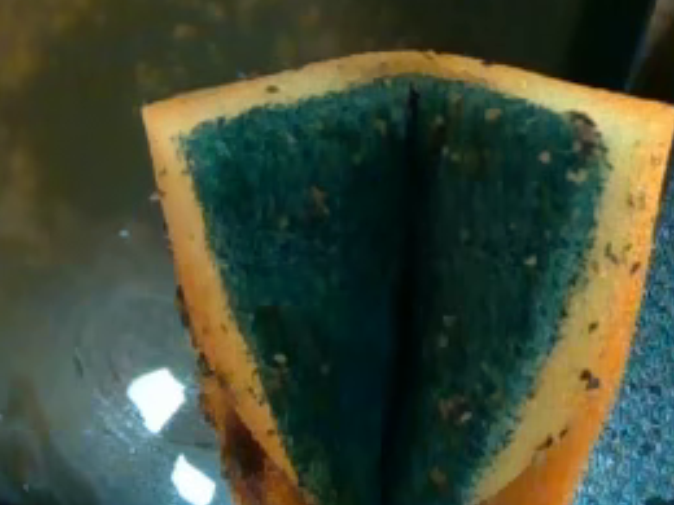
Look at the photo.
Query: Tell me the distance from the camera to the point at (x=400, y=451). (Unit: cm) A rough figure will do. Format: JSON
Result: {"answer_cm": 7}
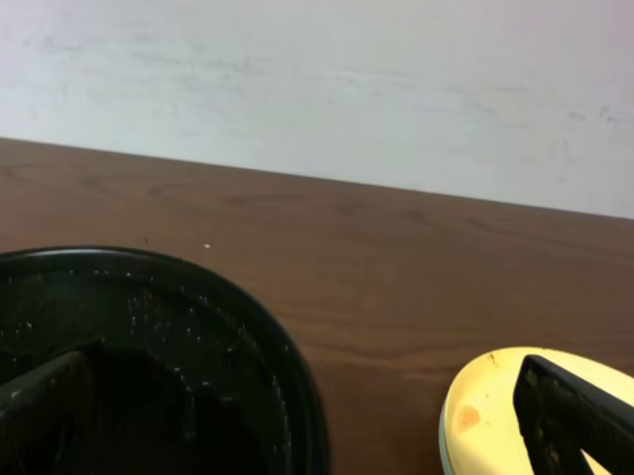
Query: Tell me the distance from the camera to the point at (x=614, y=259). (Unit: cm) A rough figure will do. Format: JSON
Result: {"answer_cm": 51}
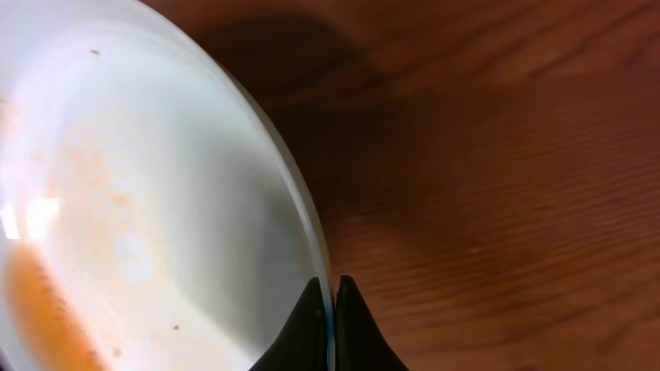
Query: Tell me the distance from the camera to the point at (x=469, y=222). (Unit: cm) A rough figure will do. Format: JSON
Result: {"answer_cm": 21}
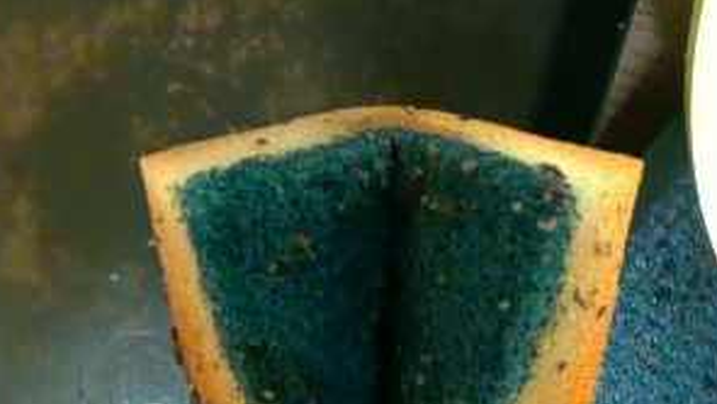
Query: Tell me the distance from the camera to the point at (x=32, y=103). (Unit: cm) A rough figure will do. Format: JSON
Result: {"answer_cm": 20}
